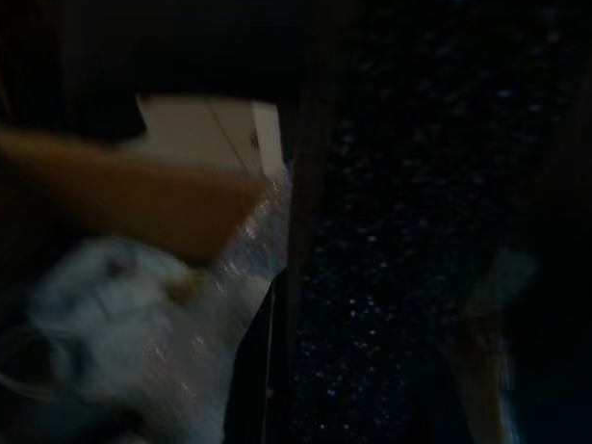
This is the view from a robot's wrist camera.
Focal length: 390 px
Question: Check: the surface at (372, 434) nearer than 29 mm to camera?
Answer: no

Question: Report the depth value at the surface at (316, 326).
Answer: Somewhere near 53 mm.

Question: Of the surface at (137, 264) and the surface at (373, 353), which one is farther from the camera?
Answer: The more distant is the surface at (137, 264).

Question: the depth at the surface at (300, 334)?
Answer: I'd say 54 mm.

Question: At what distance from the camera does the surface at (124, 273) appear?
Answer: Approximately 387 mm.

